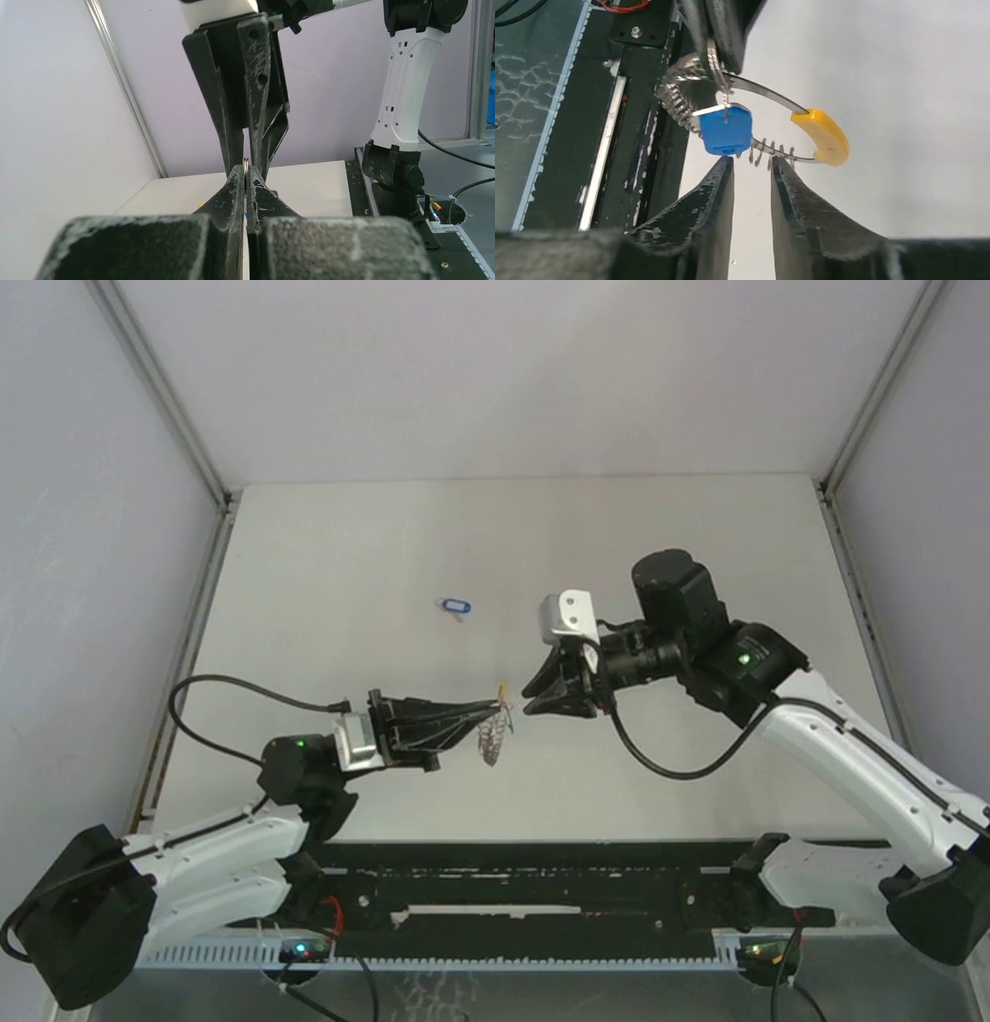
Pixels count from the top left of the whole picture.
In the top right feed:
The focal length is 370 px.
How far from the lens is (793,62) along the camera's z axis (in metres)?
0.469

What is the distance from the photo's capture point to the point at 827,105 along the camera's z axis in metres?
0.451

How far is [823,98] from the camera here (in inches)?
17.87

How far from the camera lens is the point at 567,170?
42.0cm

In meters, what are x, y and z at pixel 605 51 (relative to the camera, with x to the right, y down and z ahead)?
(-0.173, -0.112, 0.466)

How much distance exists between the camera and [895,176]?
1.393 feet

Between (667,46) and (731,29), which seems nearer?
(731,29)

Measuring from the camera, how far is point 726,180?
0.386ft

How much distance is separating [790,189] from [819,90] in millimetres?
369

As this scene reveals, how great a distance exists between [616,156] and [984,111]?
45.5 cm

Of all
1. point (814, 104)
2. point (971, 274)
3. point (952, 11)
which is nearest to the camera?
point (971, 274)

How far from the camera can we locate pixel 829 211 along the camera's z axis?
90 mm

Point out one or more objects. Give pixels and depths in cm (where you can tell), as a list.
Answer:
- blue tag (726, 131): 15.7 cm
- keyring (766, 94)

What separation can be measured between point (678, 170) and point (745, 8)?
0.962 ft

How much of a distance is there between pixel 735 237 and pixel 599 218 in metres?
0.149

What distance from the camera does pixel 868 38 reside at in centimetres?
48.1

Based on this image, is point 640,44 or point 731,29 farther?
point 640,44

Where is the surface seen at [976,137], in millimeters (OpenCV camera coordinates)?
(288, -3, 440)
